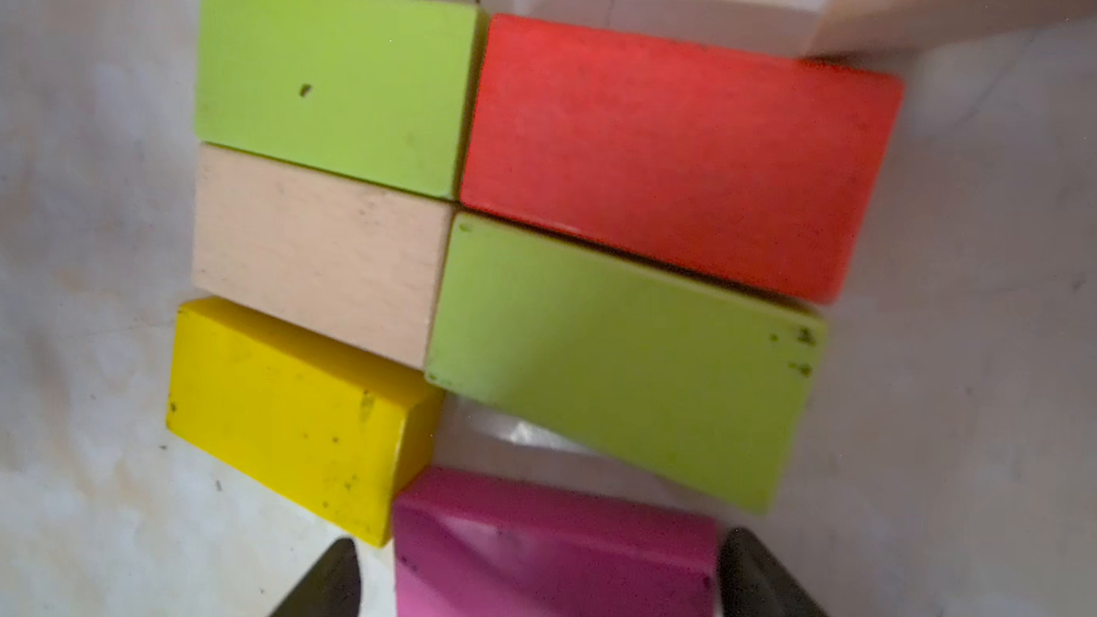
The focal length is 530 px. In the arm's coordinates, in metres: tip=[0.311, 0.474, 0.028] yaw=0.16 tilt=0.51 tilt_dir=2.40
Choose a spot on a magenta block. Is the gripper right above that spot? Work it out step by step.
Magenta block: pixel (559, 585)
Spot straight below the gripper: (532, 575)
Offset right in the picture: about 0.005 m
Offset up in the picture: about -0.001 m
Picture right, in the arm's axes = (cos(yaw), sin(yaw)) = (cos(0.16), sin(0.16)) = (0.987, 0.159)
Picture up, in the arm's axes = (-sin(yaw), cos(yaw)) = (-0.159, 0.987)
Move = offset right * picture right + offset up * picture up = 0.005 * (0.987, 0.159) + (-0.001) * (-0.159, 0.987) = (0.005, 0.000) m
Goal = tip + move = (0.311, 0.474) + (0.005, 0.000) = (0.316, 0.474) m
Distance to move = sqrt(0.005^2 + 0.000^2) = 0.005 m
Lined up (within 0.02 m)? 0.005 < 0.02, so yes
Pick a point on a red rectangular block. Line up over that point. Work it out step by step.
Red rectangular block: pixel (701, 157)
Spot straight below the gripper: (532, 575)
Offset right in the picture: about 0.027 m
Offset up in the picture: about 0.068 m
Picture right, in the arm's axes = (cos(yaw), sin(yaw)) = (cos(0.16), sin(0.16)) = (0.987, 0.159)
Picture up, in the arm's axes = (-sin(yaw), cos(yaw)) = (-0.159, 0.987)
Move = offset right * picture right + offset up * picture up = 0.027 * (0.987, 0.159) + 0.068 * (-0.159, 0.987) = (0.016, 0.071) m
Goal = tip + move = (0.311, 0.474) + (0.016, 0.071) = (0.327, 0.545) m
Distance to move = sqrt(0.016^2 + 0.071^2) = 0.073 m
Lined up already (within 0.02 m)? 0.073 >= 0.02, so no
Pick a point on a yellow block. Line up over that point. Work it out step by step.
Yellow block: pixel (290, 404)
Spot straight below the gripper: (532, 575)
Offset right in the picture: about -0.052 m
Offset up in the picture: about 0.024 m
Picture right, in the arm's axes = (cos(yaw), sin(yaw)) = (cos(0.16), sin(0.16)) = (0.987, 0.159)
Picture up, in the arm's axes = (-sin(yaw), cos(yaw)) = (-0.159, 0.987)
Move = offset right * picture right + offset up * picture up = -0.052 * (0.987, 0.159) + 0.024 * (-0.159, 0.987) = (-0.055, 0.015) m
Goal = tip + move = (0.311, 0.474) + (-0.055, 0.015) = (0.256, 0.489) m
Distance to move = sqrt((-0.055)^2 + 0.015^2) = 0.057 m
Lined up already (within 0.02 m)? 0.057 >= 0.02, so no
